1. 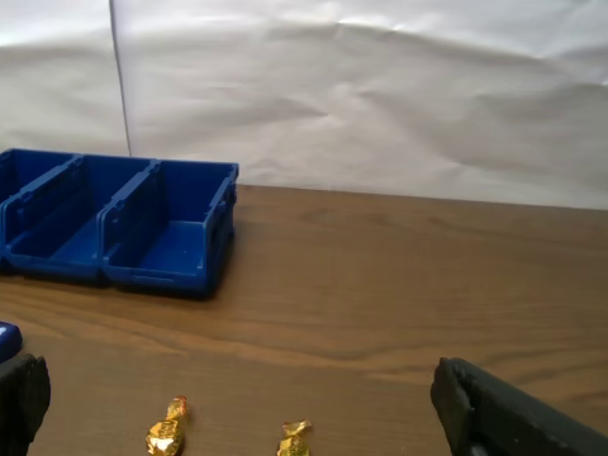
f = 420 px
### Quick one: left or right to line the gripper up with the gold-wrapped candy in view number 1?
left

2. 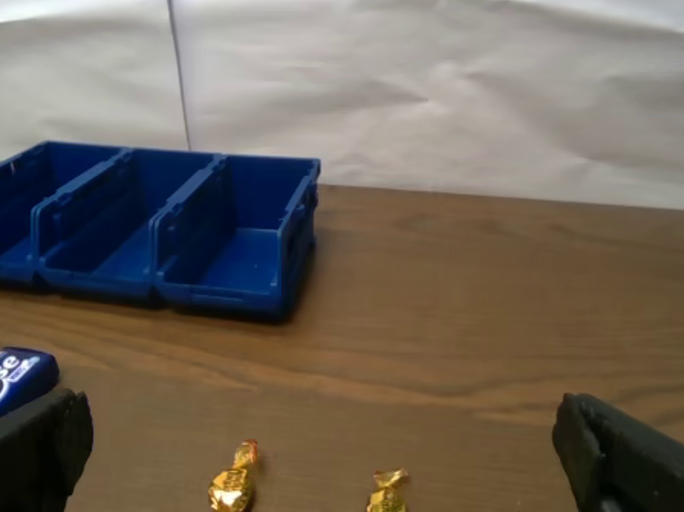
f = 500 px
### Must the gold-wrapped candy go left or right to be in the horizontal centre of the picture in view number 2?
right

